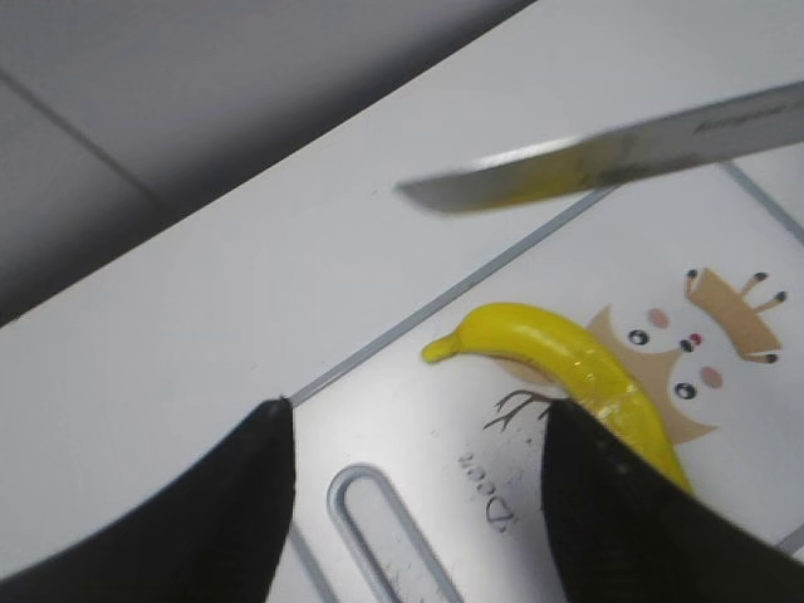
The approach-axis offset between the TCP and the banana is 218 mm.
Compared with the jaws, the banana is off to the right.
